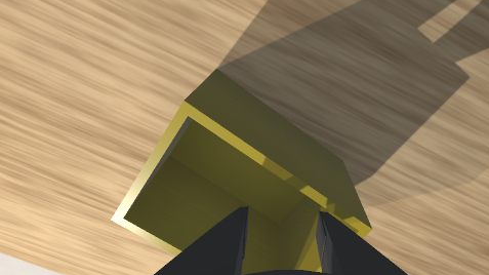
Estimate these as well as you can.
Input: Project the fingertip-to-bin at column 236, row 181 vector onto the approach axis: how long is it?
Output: 0.092m.
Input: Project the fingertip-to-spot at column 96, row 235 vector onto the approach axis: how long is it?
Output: 0.098m.
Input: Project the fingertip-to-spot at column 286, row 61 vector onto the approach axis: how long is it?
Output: 0.093m.
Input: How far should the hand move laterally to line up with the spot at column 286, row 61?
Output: 0.003m right.
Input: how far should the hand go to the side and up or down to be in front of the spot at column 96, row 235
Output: 0.161m left; 0.081m down.
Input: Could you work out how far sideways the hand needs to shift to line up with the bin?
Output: 0.034m left.
